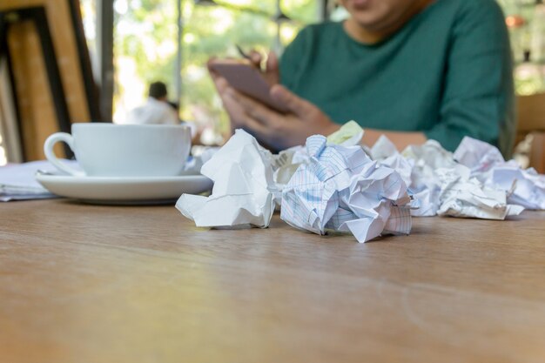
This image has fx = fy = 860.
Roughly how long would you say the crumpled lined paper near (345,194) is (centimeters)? 8.5 cm
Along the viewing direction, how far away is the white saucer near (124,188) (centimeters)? 74.0 cm
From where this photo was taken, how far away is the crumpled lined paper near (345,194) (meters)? 0.595 m
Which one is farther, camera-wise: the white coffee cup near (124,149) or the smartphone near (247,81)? the smartphone
